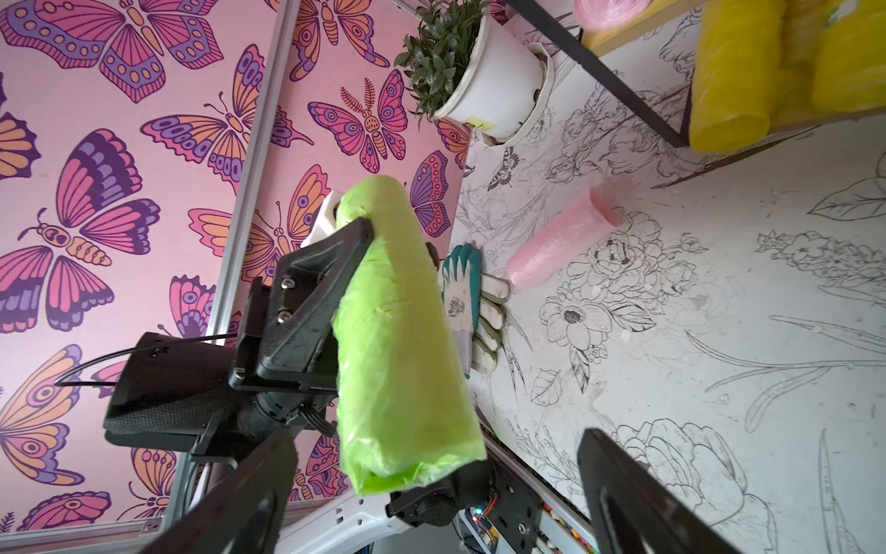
### Scanning the photo from the right edge inward, does the loose pink roll at pixel [561, 245] show up later than the green roll at pixel [402, 335]?
no

### If this photo were rotated a full 360 degrees, would the green roll at pixel [402, 335] end up to the right or left of the loose pink roll at pixel [561, 245]?
left

